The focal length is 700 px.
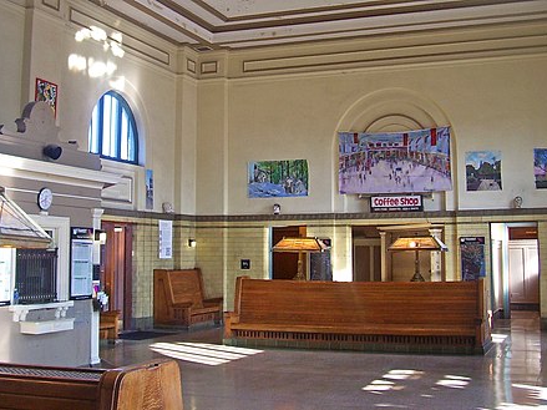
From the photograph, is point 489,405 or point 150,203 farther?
point 150,203

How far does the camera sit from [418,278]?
38.5 feet

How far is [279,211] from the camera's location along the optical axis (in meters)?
15.7

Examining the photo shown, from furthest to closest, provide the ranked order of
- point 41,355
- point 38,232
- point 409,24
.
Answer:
point 409,24, point 41,355, point 38,232

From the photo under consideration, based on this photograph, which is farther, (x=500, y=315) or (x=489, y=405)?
(x=500, y=315)

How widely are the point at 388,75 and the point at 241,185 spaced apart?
4089 millimetres

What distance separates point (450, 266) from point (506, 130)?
301 centimetres

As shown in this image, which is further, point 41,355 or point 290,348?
point 290,348

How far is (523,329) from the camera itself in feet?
46.5

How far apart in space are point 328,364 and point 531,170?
6.97 metres

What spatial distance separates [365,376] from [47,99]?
6971 mm

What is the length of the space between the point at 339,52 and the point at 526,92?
13.2 feet

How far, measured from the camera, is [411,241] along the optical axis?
11.4m

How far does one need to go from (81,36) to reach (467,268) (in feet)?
29.3

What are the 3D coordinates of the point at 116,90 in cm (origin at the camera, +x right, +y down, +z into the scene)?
(-317, -231, 1400)

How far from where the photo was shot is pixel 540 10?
541 inches

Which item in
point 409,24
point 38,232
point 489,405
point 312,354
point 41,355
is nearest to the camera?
point 38,232

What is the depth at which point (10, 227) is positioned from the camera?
374cm

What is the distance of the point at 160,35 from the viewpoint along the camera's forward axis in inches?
593

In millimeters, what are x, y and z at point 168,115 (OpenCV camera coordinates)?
(-2351, -2014, 15631)

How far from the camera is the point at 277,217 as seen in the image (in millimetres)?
15762

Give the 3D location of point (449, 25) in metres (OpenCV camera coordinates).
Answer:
(3.61, -3.69, 14.52)

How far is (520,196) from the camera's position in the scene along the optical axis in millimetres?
14291
